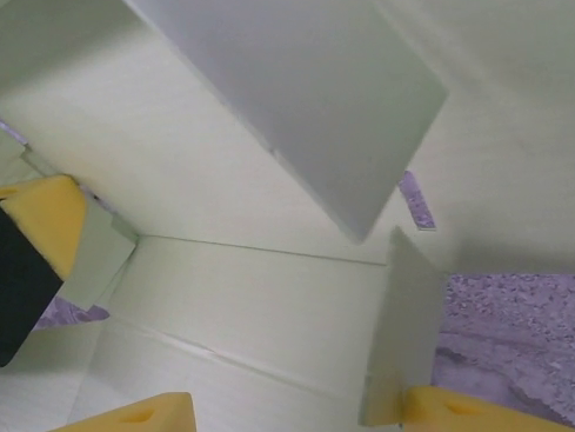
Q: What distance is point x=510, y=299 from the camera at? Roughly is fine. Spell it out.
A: Seventeen centimetres.
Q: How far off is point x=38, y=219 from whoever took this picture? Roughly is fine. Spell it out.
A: Sixteen centimetres.
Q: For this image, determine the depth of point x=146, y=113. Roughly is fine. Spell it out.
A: Thirteen centimetres.
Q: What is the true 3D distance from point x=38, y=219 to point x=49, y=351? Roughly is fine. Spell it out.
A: Seven centimetres.
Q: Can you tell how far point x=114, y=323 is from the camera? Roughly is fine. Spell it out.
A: Twenty centimetres.
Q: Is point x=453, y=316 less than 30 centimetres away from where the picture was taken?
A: Yep.
